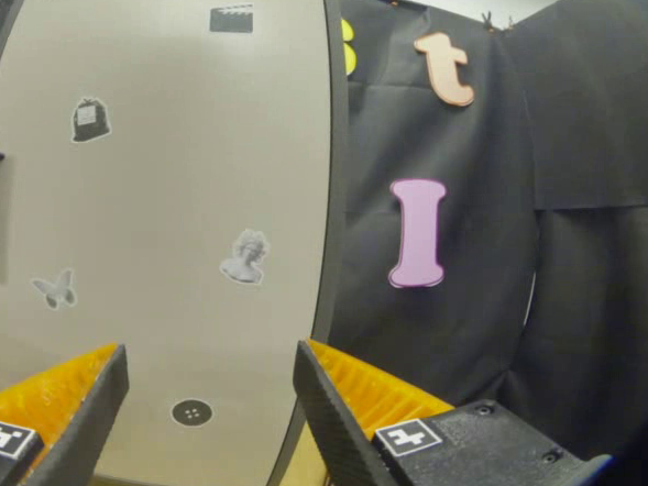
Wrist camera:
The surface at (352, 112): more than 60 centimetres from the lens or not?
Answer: Yep
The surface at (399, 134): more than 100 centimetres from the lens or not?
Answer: Nope
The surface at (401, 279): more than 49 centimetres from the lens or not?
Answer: Yep
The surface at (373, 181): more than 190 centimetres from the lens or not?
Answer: Nope
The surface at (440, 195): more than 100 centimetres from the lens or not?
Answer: Nope
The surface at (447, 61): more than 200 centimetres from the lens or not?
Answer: Nope
